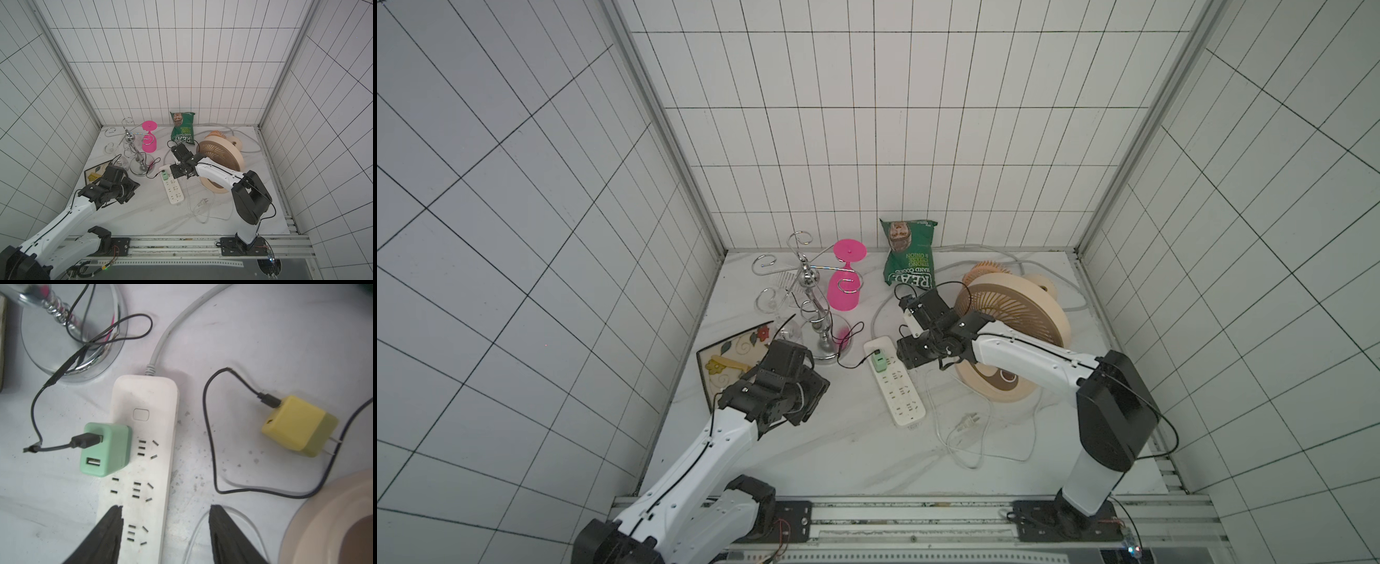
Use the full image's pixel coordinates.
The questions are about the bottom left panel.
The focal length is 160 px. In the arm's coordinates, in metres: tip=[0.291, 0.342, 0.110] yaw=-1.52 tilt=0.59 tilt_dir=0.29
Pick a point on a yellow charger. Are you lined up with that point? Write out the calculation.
Yellow charger: at (297, 426)
Where the gripper would land: (181, 478)
Gap right in the picture ≈ 0.110 m
Gap up in the picture ≈ 0.054 m
Picture right, in the arm's axes = (cos(yaw), sin(yaw)) = (cos(-1.52), sin(-1.52)) = (0.051, -0.999)
Picture up, in the arm's axes = (-sin(yaw), cos(yaw)) = (0.999, 0.051)
Move = gap right × picture right + gap up × picture up = 0.110 × (0.051, -0.999) + 0.054 × (0.999, 0.051) = (0.060, -0.107) m
New position = tip + move = (0.291, 0.342) + (0.060, -0.107) = (0.351, 0.235) m
Length of the move = √(0.060² + (-0.107)²) = 0.123 m
Lined up (within 0.02 m)? 0.123 ≥ 0.02, so no
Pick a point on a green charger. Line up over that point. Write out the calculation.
Green charger: at (104, 451)
Where the gripper would land: (181, 478)
Gap right in the picture ≈ -0.056 m
Gap up in the picture ≈ 0.033 m
Picture right, in the arm's axes = (cos(yaw), sin(yaw)) = (cos(-1.52), sin(-1.52)) = (0.051, -0.999)
Picture up, in the arm's axes = (-sin(yaw), cos(yaw)) = (0.999, 0.051)
Move = gap right × picture right + gap up × picture up = -0.056 × (0.051, -0.999) + 0.033 × (0.999, 0.051) = (0.030, 0.058) m
New position = tip + move = (0.291, 0.342) + (0.030, 0.058) = (0.321, 0.400) m
Length of the move = √(0.030² + 0.058²) = 0.065 m
Lined up before moving (within 0.02 m)? 0.065 ≥ 0.02, so no
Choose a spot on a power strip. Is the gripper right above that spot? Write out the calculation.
Power strip: at (142, 453)
Where the gripper would land: (181, 478)
Gap right in the picture ≈ -0.040 m
Gap up in the picture ≈ 0.030 m
Picture right, in the arm's axes = (cos(yaw), sin(yaw)) = (cos(-1.52), sin(-1.52)) = (0.051, -0.999)
Picture up, in the arm's axes = (-sin(yaw), cos(yaw)) = (0.999, 0.051)
Move = gap right × picture right + gap up × picture up = -0.040 × (0.051, -0.999) + 0.030 × (0.999, 0.051) = (0.028, 0.041) m
New position = tip + move = (0.291, 0.342) + (0.028, 0.041) = (0.319, 0.383) m
Length of the move = √(0.028² + 0.041²) = 0.050 m
Lined up (within 0.02 m)? 0.050 ≥ 0.02, so no
